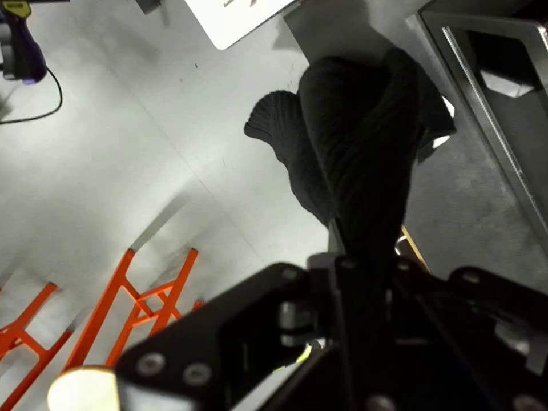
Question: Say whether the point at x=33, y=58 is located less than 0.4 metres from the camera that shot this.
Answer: no

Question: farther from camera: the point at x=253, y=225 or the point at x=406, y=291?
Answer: the point at x=253, y=225

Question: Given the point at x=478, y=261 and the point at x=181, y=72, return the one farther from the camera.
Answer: the point at x=181, y=72

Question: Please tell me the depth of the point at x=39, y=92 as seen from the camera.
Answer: approx. 1.56 metres

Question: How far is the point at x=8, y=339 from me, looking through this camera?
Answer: approx. 1.77 metres

